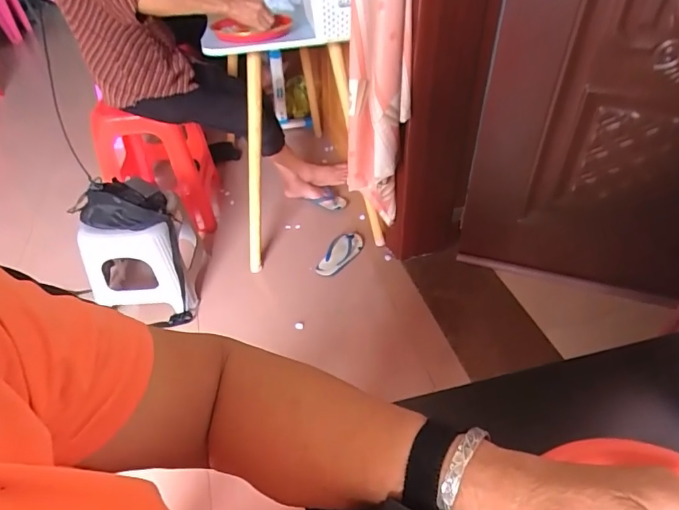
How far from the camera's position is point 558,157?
4.117ft

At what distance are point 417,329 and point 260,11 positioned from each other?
3.390ft

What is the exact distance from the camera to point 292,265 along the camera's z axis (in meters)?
1.603

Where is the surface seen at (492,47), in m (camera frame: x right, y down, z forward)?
(0.402, -0.545, 1.184)

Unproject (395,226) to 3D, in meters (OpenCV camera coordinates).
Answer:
(0.197, -0.099, 1.583)

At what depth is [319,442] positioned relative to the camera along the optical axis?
0.894 ft

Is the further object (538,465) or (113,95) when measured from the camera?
(113,95)

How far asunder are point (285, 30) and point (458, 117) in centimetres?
55.5

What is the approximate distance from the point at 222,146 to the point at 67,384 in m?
2.061

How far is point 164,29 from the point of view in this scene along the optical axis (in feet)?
4.274

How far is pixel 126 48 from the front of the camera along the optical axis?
1244 millimetres

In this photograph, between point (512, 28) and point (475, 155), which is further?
point (475, 155)

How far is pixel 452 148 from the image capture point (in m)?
1.420

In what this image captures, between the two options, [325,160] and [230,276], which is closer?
[230,276]

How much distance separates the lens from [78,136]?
58.33 inches

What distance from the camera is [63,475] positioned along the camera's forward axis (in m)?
0.190

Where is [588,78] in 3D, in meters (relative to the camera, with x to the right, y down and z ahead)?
(0.594, -0.420, 1.075)

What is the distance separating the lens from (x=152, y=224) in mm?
1238

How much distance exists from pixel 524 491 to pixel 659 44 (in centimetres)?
113.5

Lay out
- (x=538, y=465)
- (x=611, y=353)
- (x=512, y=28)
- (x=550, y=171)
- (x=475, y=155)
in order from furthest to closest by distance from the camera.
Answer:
(x=475, y=155) > (x=550, y=171) > (x=512, y=28) > (x=611, y=353) > (x=538, y=465)

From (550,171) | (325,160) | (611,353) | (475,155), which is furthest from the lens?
(325,160)

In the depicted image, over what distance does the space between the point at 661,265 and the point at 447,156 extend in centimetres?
71.1

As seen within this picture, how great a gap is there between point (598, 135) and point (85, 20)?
54.45 inches
